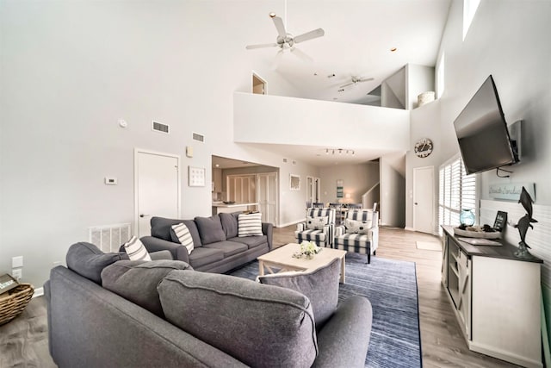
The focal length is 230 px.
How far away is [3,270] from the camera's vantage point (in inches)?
102

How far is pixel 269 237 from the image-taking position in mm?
4367

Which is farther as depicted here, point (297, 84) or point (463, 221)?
point (297, 84)

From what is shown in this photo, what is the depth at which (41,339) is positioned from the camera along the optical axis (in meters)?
2.01

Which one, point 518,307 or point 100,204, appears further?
point 100,204

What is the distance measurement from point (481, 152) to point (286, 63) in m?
6.13

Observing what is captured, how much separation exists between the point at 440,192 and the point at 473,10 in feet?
13.2

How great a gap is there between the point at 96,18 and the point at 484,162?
5.47 m

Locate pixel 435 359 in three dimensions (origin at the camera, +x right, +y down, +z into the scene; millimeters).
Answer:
(1246, 1370, 1781)

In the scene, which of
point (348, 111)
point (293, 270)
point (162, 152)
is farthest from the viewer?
point (348, 111)

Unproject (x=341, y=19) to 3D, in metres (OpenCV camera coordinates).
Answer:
(1.52, -3.80, 5.27)

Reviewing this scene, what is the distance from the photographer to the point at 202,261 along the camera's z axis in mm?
2979

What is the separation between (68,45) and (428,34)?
7.58m

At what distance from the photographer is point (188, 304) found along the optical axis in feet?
2.85

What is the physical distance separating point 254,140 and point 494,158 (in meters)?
4.69

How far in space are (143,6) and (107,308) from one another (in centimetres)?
477

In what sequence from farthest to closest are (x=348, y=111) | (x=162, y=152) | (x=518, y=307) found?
(x=348, y=111), (x=162, y=152), (x=518, y=307)

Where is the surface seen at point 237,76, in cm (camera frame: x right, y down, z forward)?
(-102, -286, 607)

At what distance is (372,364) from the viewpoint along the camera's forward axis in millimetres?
1736

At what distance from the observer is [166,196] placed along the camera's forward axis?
171 inches

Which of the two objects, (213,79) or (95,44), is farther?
(213,79)

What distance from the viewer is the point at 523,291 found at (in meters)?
1.71

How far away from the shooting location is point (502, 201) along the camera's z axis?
2.51 metres
